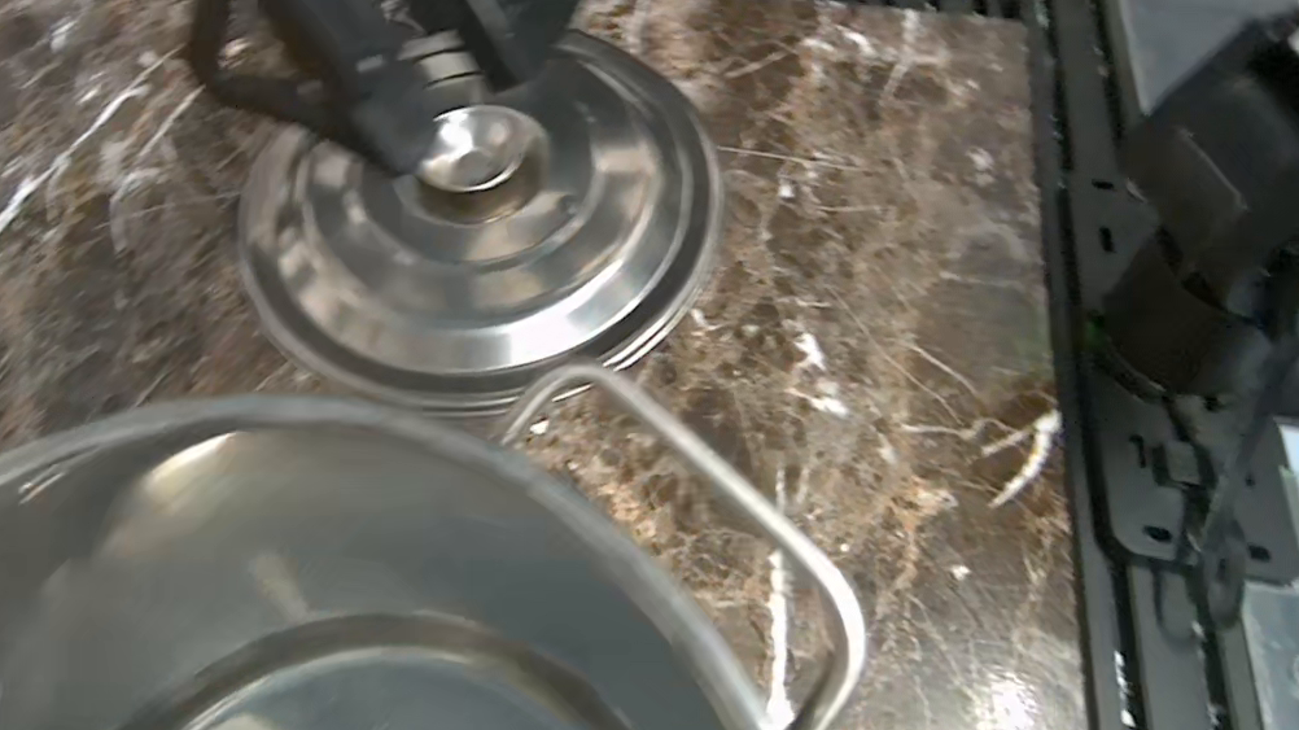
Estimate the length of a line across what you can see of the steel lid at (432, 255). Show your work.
Real size: about 25.6 cm
Edge pixels: (260, 315), (715, 158)
Size in pixels = sqrt((715 - 260)^2 + (315 - 158)^2) = 481 px
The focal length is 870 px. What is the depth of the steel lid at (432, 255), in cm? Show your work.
Depth = focal length * real size / size in pixels = 870 * 25.6 / 481 = 46.3 cm
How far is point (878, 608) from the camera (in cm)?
35.0
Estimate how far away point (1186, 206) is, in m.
0.31
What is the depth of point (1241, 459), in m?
0.35
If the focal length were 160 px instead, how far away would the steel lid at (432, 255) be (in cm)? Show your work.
Depth = focal length * real size / size in pixels = 160 * 25.6 / 481 = 8.5 cm
